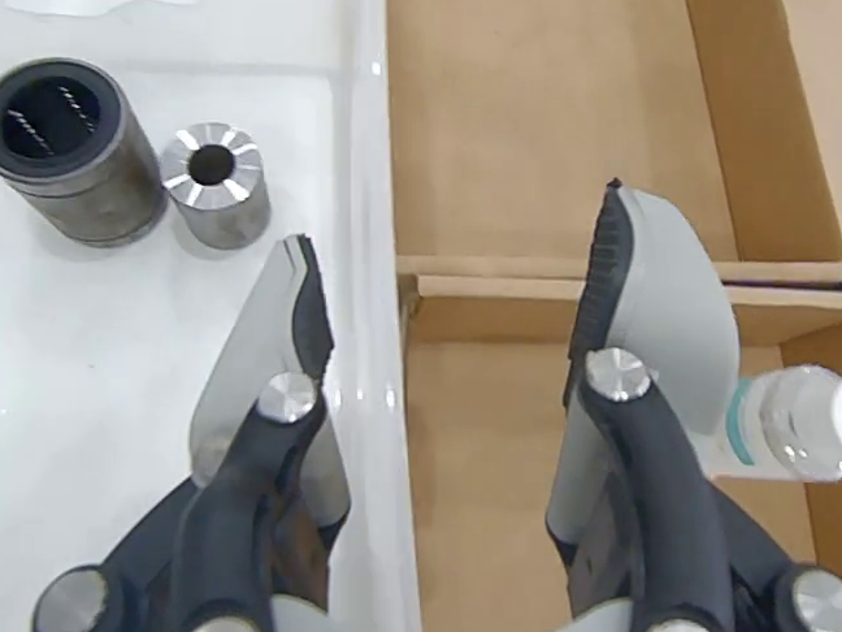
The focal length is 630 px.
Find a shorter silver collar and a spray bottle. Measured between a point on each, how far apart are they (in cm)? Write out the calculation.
Shorter silver collar: pixel (217, 198), depth ≈ 24.6 cm
Spray bottle: pixel (829, 432), depth ≈ 19.6 cm
Gap across the image ≈ 23.1 cm
Depth gap = 24.6 − 19.6 = 5.0 cm
Straight-line distance = √(gap across the image² + depth gap²) = √(23.1² + 5.0²) = 23.6 cm
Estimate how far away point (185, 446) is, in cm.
25.6
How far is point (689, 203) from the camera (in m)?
0.349
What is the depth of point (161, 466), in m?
0.252
